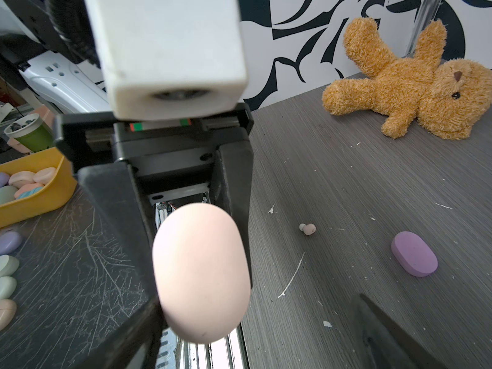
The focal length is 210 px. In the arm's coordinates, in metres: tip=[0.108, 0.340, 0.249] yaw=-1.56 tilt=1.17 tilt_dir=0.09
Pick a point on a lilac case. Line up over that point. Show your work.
Lilac case: at (414, 254)
Where the gripper would land: (291, 347)
Error right in the picture ≈ 0.185 m
Error up in the picture ≈ 0.094 m
Picture right, in the arm's axes = (cos(yaw), sin(yaw)) = (cos(-1.56), sin(-1.56)) = (0.011, -1.000)
Picture up, in the arm's axes = (-sin(yaw), cos(yaw)) = (1.000, 0.011)
Move = error right × picture right + error up × picture up = 0.185 × (0.011, -1.000) + 0.094 × (1.000, 0.011) = (0.096, -0.184) m
Target = tip + move = (0.108, 0.340) + (0.096, -0.184) = (0.204, 0.156) m
Distance to move = √(0.096² + (-0.184)²) = 0.208 m
Already lined up (within 0.02 m)? 0.208 ≥ 0.02, so no
